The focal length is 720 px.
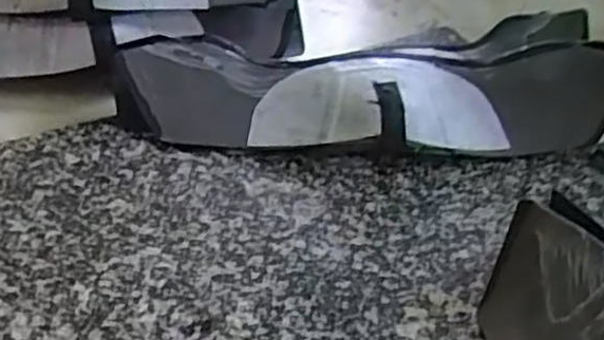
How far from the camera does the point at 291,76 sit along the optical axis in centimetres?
43.1

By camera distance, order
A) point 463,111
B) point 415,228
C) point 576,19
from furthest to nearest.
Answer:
point 576,19 > point 463,111 > point 415,228

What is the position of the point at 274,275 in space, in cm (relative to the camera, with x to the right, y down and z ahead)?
(-1.4, 5.2, 35.8)

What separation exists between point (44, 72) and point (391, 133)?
213mm

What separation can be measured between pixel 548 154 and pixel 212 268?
0.215 metres

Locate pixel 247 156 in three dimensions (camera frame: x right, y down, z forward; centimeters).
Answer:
(-3.1, -0.8, 41.5)

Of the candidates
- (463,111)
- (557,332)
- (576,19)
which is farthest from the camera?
(576,19)

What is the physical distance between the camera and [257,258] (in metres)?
0.365

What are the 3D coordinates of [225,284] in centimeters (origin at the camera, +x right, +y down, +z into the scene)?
(-3.7, 5.6, 35.2)

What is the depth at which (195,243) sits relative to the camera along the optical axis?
36.8 centimetres

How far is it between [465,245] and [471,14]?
270 mm

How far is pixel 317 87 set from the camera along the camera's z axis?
42.1 centimetres

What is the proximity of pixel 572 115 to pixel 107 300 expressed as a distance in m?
0.288

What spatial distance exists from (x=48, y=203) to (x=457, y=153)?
9.04 inches

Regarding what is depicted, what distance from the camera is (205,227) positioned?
1.239 feet

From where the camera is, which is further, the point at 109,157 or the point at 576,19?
the point at 576,19

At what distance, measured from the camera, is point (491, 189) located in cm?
41.5

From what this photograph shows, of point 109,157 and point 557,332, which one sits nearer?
point 557,332

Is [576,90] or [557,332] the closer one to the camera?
[557,332]

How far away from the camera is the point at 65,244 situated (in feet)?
1.183

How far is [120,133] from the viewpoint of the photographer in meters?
0.423

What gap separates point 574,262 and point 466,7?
12.52 inches

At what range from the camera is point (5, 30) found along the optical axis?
445mm
